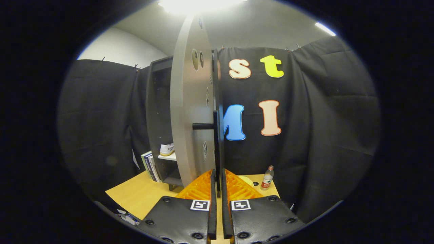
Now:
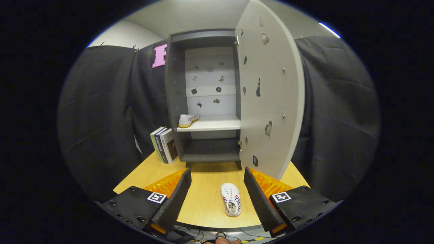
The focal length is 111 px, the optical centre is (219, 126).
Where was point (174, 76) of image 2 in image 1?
[156, 106]
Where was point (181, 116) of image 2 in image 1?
[161, 145]
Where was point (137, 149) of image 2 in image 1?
[135, 164]
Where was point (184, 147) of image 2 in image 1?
[168, 172]
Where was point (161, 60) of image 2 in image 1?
hidden
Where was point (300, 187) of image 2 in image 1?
on the gripper
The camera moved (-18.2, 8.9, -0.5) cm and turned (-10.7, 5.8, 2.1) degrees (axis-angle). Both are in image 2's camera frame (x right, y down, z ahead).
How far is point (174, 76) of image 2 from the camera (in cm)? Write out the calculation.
In image 1: (156, 106)
Lens distortion: too large to triangulate
Depth ≈ 50.5 cm
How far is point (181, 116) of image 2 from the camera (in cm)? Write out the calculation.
In image 1: (161, 145)
Lens distortion: too large to triangulate
Depth ≈ 53.8 cm
